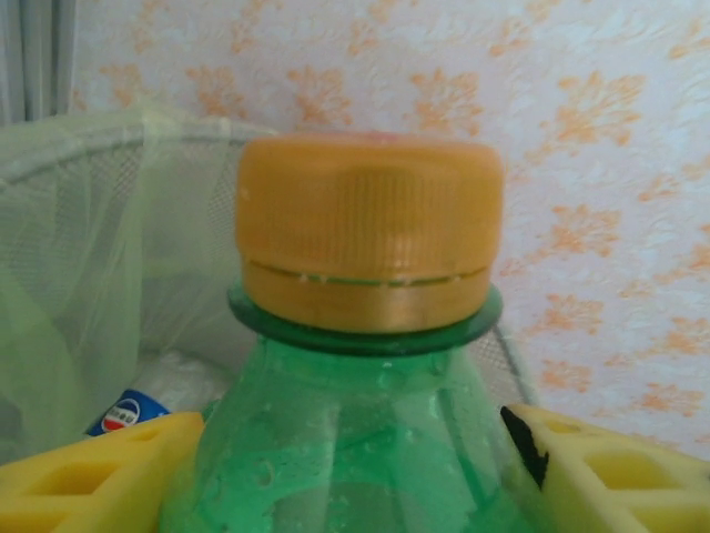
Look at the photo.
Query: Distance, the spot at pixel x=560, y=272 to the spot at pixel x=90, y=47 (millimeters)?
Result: 445mm
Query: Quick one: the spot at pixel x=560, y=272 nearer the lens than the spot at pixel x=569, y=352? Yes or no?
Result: yes
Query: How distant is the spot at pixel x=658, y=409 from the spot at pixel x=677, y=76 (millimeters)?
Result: 337mm
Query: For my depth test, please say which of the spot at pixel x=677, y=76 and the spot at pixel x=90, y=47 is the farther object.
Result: the spot at pixel x=90, y=47
